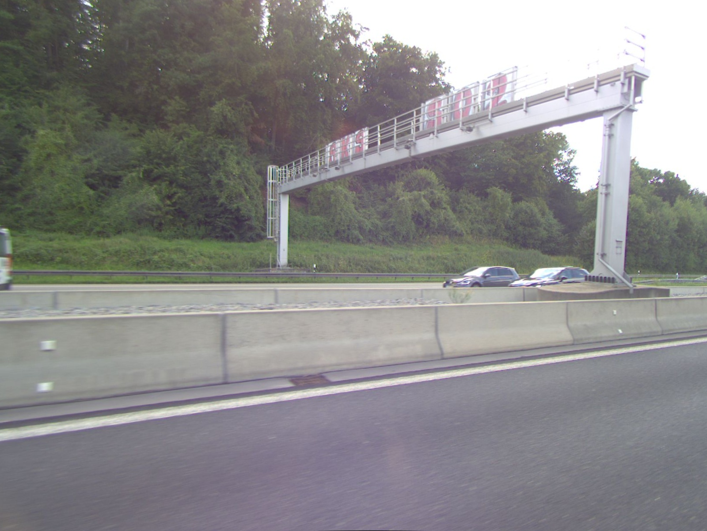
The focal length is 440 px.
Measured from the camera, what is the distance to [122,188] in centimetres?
4107

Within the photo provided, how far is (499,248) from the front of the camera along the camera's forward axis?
54301mm

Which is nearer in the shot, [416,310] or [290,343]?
[290,343]

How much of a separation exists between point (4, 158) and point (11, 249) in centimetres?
3252

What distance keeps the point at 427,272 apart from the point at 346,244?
932 centimetres

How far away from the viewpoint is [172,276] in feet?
95.7

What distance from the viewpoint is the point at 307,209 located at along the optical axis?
166ft

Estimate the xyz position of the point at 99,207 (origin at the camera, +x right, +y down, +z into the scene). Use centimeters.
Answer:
(-2236, -493, 3961)

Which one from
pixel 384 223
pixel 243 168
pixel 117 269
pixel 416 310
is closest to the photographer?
pixel 416 310

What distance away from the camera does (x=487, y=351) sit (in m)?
7.65

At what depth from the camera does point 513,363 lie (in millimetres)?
6632

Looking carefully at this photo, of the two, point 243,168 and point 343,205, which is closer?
point 243,168

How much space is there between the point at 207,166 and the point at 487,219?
39293mm

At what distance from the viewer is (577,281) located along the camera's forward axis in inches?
459

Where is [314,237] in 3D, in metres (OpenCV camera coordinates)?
(-4.23, -2.91, 47.93)

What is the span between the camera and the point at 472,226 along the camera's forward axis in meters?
61.2

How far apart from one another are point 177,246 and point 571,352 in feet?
105

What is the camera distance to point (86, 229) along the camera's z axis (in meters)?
38.7

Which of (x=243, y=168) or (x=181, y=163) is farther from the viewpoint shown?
(x=243, y=168)

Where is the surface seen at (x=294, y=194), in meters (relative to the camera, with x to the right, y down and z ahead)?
(-7.11, -8.37, 53.94)

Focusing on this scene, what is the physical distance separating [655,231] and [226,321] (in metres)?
82.4

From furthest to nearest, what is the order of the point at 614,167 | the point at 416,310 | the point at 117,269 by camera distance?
the point at 117,269
the point at 614,167
the point at 416,310

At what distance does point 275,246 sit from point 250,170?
1398 cm
